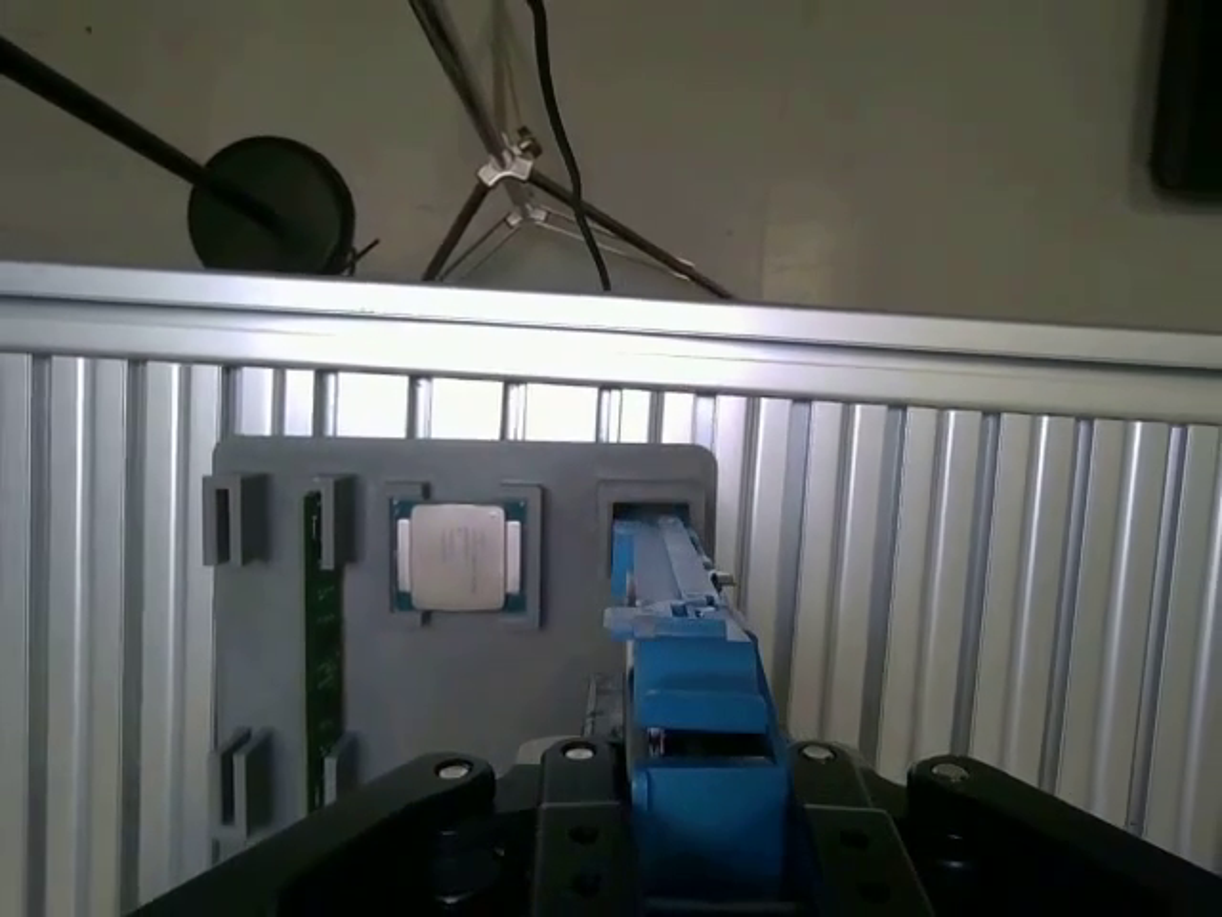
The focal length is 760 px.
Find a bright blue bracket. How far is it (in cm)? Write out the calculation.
Location: (707, 746)
Edge pixels: (629, 718), (769, 698)
Span in the image = sqrt((769 - 629)^2 + (718 - 698)^2) = 141 px
Real span ≈ 2.2 cm
Depth = focal length * real span / span in the image = 760 * 2.2 / 141 = 11.9 cm
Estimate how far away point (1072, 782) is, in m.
0.324
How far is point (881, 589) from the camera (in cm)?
32.0
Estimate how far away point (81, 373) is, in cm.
30.8
